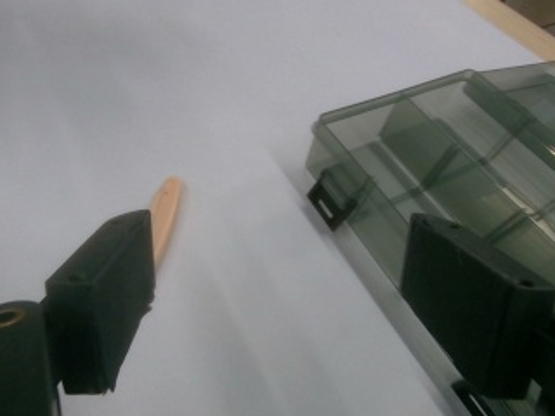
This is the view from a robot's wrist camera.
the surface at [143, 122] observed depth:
24.3 cm
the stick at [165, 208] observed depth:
20.2 cm
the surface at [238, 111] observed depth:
26.2 cm
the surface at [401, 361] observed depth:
18.6 cm
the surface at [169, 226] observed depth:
19.8 cm
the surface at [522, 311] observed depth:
6.9 cm
